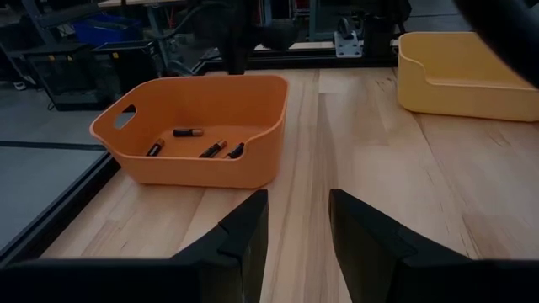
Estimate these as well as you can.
<question>Quick sanity check: is the orange bin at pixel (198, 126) closer than 30 inches to the end effector tips? Answer yes or no.</question>
<answer>yes</answer>
